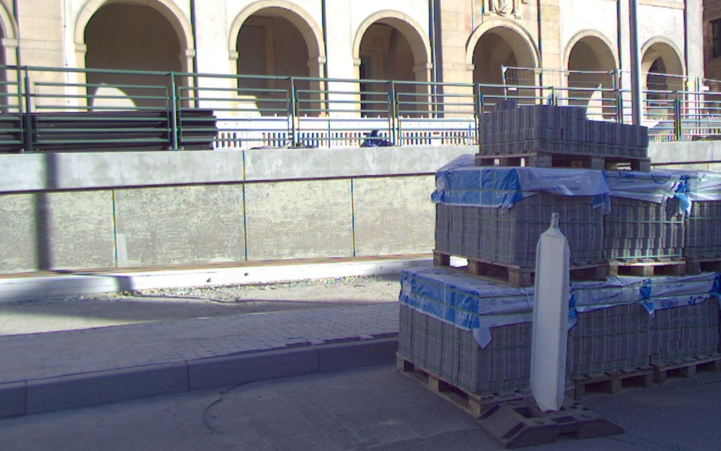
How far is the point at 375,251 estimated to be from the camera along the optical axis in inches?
460

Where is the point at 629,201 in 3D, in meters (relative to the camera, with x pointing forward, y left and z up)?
(4.81, -2.10, 0.18)

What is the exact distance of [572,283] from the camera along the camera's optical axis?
4.48 m

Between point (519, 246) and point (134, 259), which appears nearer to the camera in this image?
point (519, 246)

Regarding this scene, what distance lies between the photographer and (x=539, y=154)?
4.55 m

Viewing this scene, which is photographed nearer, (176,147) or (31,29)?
(176,147)

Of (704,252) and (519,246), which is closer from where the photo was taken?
(519,246)

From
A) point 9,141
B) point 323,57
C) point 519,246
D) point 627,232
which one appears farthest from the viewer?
point 323,57

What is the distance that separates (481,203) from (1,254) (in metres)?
7.56

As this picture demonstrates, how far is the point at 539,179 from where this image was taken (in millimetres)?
4317

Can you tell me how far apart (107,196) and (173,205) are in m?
0.96

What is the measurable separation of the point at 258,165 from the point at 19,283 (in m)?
3.83

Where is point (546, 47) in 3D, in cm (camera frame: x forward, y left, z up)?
(1941, -588, 540)

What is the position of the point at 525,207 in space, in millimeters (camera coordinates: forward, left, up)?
(4341, -1146, 118)

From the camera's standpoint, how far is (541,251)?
3.90 meters

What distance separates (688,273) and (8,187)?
8761 millimetres

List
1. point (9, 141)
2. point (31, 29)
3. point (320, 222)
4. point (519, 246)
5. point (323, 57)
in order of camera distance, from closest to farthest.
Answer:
point (519, 246)
point (9, 141)
point (320, 222)
point (31, 29)
point (323, 57)

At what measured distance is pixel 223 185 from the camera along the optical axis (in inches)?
419

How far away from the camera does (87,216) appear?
9796 mm

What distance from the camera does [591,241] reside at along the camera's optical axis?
457 cm

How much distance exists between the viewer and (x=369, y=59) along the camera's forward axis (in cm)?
2053

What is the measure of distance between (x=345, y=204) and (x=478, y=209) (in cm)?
711

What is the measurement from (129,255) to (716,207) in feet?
26.9
